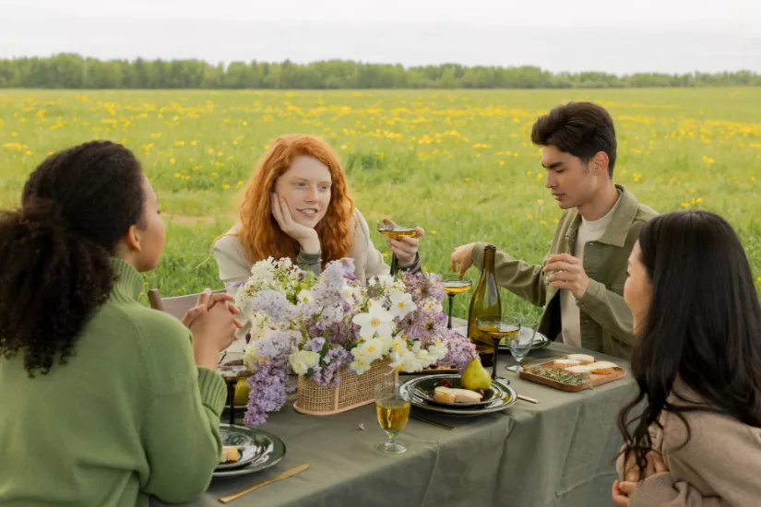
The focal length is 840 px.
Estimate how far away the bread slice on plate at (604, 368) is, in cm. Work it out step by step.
Opposite edges: (592, 365), (617, 367)
Real size ≈ 8.7 cm
Size in the image = √((617 − 592)² + (367 − 365)²) = 25 px
Depth = focal length × real size ÷ size in the image = 840 × 8.7 ÷ 25 = 292.3 cm
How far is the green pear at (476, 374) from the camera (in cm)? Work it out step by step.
Opposite edges: (477, 357), (476, 390)
Real size ≈ 9.8 cm
Size in the image = √((477 − 476)² + (390 − 357)²) = 33 px
Depth = focal length × real size ÷ size in the image = 840 × 9.8 ÷ 33 = 249.5 cm
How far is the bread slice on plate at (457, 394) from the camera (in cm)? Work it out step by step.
Opposite edges: (433, 393), (481, 398)
Real size ≈ 13.6 cm
Size in the image = √((481 − 433)² + (398 − 393)²) = 48 px
Depth = focal length × real size ÷ size in the image = 840 × 13.6 ÷ 48 = 238.0 cm
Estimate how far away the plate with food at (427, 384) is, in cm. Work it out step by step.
Opposite edges: (405, 390), (518, 398)
Real size ≈ 32.9 cm
Size in the image = √((518 − 405)² + (398 − 390)²) = 113 px
Depth = focal length × real size ÷ size in the image = 840 × 32.9 ÷ 113 = 244.6 cm
